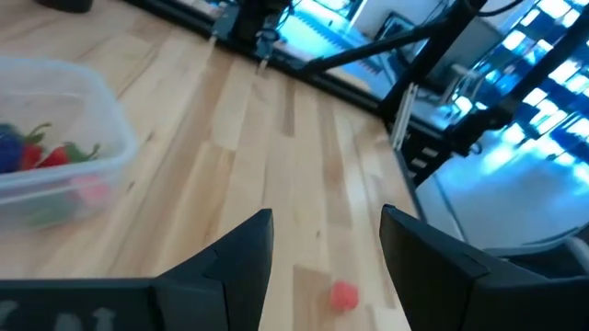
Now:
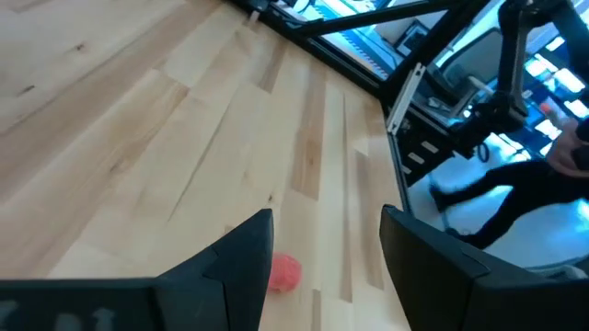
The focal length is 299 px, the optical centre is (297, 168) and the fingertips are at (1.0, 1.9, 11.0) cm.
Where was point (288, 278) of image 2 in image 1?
[349, 299]
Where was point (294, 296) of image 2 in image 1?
[355, 312]
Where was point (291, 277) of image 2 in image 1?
[351, 298]
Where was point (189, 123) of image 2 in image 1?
[243, 183]
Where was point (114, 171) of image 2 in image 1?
[208, 235]
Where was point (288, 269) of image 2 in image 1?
[348, 292]
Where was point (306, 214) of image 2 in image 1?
[347, 243]
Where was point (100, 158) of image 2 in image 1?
[197, 227]
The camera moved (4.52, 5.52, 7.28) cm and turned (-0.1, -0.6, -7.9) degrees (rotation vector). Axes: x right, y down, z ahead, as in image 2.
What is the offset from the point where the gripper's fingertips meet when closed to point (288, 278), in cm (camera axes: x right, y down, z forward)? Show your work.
Same point in image 1: (349, 299)
Lens distortion: small
Corrected for the turn = (349, 299) rotated by (0.1, 0.6, 7.9) degrees = (334, 305)
Parallax in x = 334 − 288 = 46 px
Pixels from centre = 334 − 297 = 37 px
Depth = (focal length × move right − pixels from centre × move ahead) / parallax = (299 × 4.52 − 37 × 7.28) / 46 = (1351.48 − 269.36) / 46 = 1082.12 / 46 = 23.5 cm
Right of the camera = (x − centre x) × depth / focal length = (288 − 297) × 23.5 / 299 = -0.7 cm
Down from the camera = (y − centre y) × depth / focal length = (278 − 168) × 23.5 / 299 = 8.6 cm
Offset = (right, down, depth) − fingertips = (-0.7, 8.6, 23.5) − (1.0, 1.9, 11.0) = (-1.7, 6.7, 12.5) cm
Is that point where the fingertips would close? no
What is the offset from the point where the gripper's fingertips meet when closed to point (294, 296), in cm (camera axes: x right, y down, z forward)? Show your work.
Same point in image 1: (355, 312)
Lens distortion: small
Corrected for the turn = (355, 312) rotated by (0.1, 0.6, 7.9) degrees = (338, 318)
Parallax in x = 338 − 294 = 44 px
Pixels from centre = 338 − 297 = 41 px
Depth = (focal length × move right − pixels from centre × move ahead) / parallax = (299 × 4.52 − 41 × 7.28) / 44 = (1351.48 − 298.48) / 44 = 1053 / 44 = 23.9 cm
Right of the camera = (x − centre x) × depth / focal length = (294 − 297) × 23.9 / 299 = -0.2 cm
Down from the camera = (y − centre y) × depth / focal length = (296 − 168) × 23.9 / 299 = 10.2 cm
Offset = (right, down, depth) − fingertips = (-0.2, 10.2, 23.9) − (1.0, 1.9, 11.0) = (-1.2, 8.3, 12.9) cm
Is that point where the fingertips would close? no
